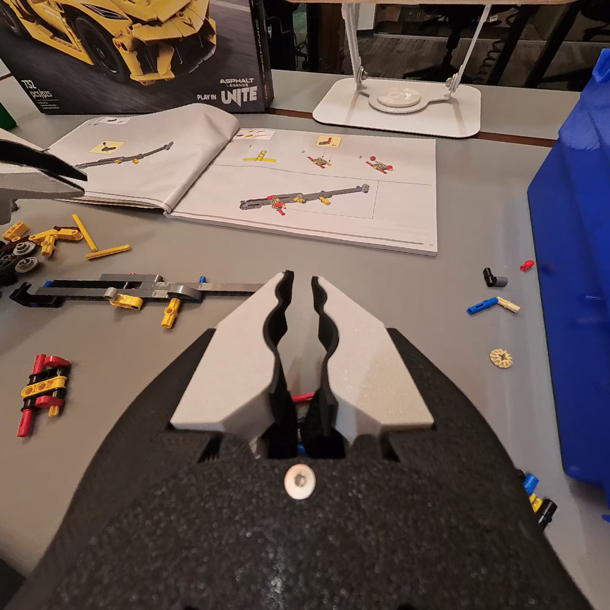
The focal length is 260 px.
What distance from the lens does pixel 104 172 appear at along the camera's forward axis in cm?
31.8

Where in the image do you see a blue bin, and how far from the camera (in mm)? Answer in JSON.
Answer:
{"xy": [574, 264], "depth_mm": 166}

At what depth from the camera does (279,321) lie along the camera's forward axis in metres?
0.103

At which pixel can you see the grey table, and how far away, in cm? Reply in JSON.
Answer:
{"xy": [379, 297], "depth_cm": 20.5}

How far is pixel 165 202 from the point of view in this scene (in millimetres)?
262

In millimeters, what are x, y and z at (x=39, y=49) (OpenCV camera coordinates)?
(-369, -356, 356)

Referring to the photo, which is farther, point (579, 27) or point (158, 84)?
point (579, 27)

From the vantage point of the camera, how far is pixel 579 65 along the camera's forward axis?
6.262ft

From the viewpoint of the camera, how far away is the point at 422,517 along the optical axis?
0.045 m

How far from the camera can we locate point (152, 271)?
23.2 centimetres

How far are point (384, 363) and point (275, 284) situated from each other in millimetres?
64

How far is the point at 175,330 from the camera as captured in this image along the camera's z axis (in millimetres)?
198

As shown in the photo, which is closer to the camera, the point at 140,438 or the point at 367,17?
the point at 140,438

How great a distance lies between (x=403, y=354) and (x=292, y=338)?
11.4 centimetres

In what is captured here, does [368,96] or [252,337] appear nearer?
[252,337]

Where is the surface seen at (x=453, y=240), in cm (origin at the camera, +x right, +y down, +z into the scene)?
(13.5, -5.9, 23.3)

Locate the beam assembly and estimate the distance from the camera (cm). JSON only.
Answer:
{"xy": [125, 290], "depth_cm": 21.2}

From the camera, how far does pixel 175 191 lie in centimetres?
27.3

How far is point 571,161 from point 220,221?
0.296 m

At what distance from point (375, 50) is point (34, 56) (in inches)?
125.38
